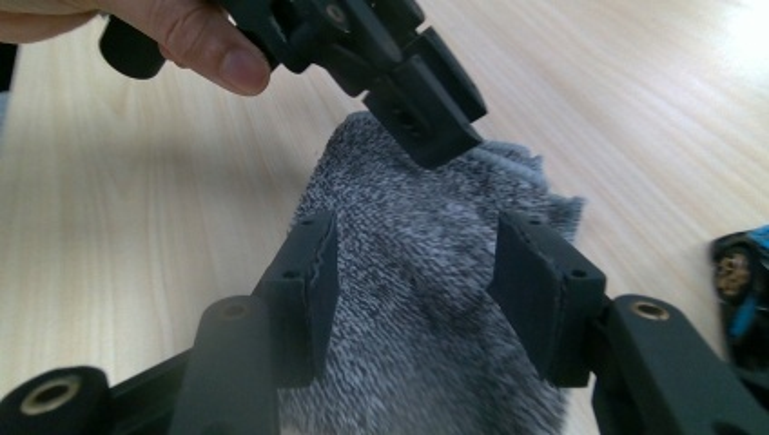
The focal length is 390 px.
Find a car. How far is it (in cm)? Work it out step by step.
Pixel: (740, 249)
Endpoints: (739, 232), (739, 367)
Size in the image = 367 - 232 = 135 px
True size ~ 5.2 cm
Distance from the camera = focal length * true size / size in the image = 390 * 5.2 / 135 = 15.0 cm
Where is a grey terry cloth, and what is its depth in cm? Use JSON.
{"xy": [430, 374], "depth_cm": 12.7}
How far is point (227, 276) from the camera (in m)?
0.179
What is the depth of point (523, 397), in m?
0.115
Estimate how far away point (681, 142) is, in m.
0.206
